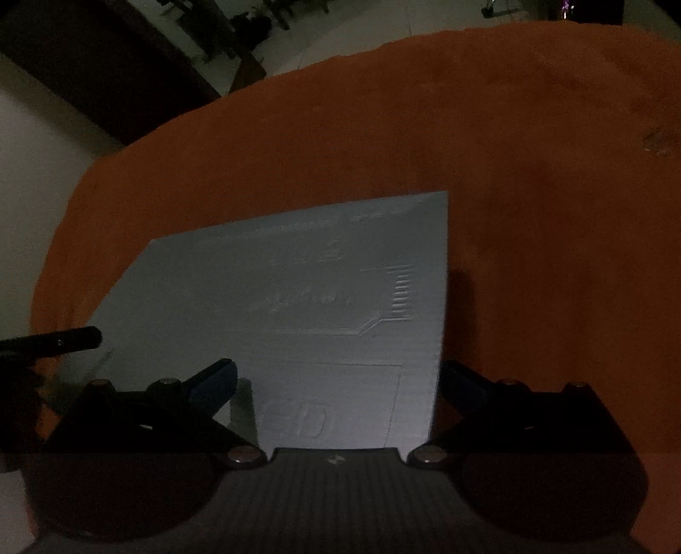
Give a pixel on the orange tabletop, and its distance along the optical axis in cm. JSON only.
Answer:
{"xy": [553, 212], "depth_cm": 30.5}

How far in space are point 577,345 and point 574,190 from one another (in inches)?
7.26

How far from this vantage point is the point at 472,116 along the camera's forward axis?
38.3 cm

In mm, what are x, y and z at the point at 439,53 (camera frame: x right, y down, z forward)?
(175, -419, 444)

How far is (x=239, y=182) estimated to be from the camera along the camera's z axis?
53.4 cm

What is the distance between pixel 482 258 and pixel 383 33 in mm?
1622

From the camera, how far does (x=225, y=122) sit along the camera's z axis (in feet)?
2.079

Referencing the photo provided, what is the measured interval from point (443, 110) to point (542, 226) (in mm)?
231

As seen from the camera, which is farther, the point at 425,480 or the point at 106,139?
the point at 106,139

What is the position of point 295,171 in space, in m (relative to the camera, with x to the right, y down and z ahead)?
(-0.076, -0.184, 0.485)

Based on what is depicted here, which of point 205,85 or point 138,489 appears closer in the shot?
point 138,489

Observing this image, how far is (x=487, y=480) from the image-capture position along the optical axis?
0.048 m

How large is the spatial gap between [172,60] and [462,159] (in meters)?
1.252

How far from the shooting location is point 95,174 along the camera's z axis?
1015 millimetres

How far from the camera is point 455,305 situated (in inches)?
12.83

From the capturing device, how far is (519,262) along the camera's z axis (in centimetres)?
31.0

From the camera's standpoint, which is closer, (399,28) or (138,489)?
(138,489)

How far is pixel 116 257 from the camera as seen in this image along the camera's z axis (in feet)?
2.175
